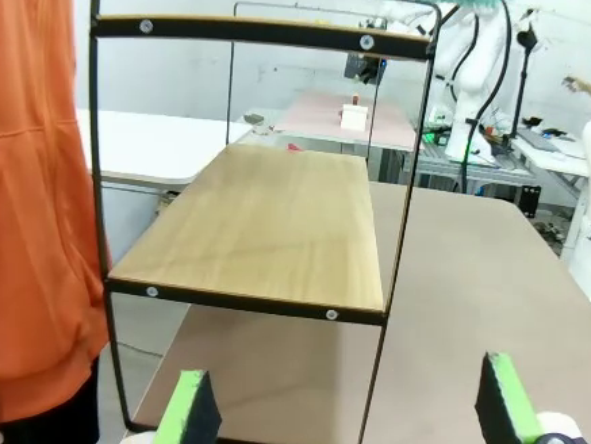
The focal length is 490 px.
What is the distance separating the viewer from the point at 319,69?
3448mm

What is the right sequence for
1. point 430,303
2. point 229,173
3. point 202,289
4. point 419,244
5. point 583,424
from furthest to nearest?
point 419,244
point 430,303
point 229,173
point 583,424
point 202,289

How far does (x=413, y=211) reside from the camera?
3.130 feet

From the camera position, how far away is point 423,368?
51.2cm

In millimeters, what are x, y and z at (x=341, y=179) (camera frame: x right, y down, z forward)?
(55, -51, 578)

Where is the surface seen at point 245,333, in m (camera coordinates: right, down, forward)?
(-0.059, 0.129, 0.555)

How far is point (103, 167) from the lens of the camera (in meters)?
1.035

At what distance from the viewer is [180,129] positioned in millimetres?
1404

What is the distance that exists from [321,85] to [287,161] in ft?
9.891

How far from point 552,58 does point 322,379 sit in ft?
11.840

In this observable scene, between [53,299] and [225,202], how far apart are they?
0.242 meters

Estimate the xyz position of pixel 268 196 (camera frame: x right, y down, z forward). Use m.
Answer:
(-0.028, -0.026, 0.500)

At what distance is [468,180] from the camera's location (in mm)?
2038

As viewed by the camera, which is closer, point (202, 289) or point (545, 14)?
point (202, 289)

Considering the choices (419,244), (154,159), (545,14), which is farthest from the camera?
(545,14)

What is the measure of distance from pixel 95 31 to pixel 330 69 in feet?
10.988

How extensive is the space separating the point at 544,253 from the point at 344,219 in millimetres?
550

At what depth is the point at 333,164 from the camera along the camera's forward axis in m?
0.630

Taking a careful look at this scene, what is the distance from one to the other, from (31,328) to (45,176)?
169mm

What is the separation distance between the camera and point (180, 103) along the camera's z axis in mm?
3218

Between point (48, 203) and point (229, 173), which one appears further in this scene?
point (229, 173)

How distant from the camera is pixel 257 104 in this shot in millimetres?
3574

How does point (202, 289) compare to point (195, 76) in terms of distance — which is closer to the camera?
point (202, 289)
